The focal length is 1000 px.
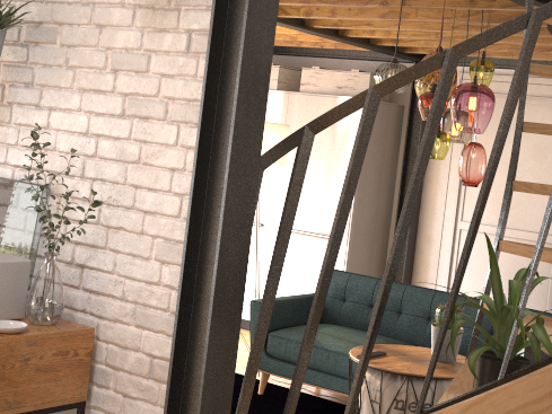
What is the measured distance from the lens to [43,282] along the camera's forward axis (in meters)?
3.20

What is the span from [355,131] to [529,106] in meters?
1.36

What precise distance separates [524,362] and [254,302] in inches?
142

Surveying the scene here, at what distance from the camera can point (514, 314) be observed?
2730 mm

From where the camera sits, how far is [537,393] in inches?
106

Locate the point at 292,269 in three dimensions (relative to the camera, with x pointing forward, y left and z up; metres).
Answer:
(8.08, -0.14, -0.49)

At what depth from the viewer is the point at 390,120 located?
7.96 metres

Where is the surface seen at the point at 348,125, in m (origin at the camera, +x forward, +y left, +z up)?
(7.76, -0.56, 0.63)

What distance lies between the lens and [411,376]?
15.2ft

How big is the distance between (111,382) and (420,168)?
3.99ft

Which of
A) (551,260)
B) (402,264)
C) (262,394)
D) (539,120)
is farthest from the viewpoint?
(402,264)

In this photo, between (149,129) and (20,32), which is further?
(20,32)

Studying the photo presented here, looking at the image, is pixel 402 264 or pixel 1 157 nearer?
pixel 1 157

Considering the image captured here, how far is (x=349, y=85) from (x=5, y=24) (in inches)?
185

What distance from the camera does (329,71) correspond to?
795 cm

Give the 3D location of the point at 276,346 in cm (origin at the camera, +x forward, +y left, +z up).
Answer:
(628, -1, -86)

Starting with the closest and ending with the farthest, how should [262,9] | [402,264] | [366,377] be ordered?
[262,9]
[366,377]
[402,264]

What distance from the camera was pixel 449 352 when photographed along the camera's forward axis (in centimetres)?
494

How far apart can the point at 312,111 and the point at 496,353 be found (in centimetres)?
519

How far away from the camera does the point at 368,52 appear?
823 centimetres

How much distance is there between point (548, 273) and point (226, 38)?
496cm

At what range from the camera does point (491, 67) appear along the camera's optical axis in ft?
16.3

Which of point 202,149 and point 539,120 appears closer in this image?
point 202,149
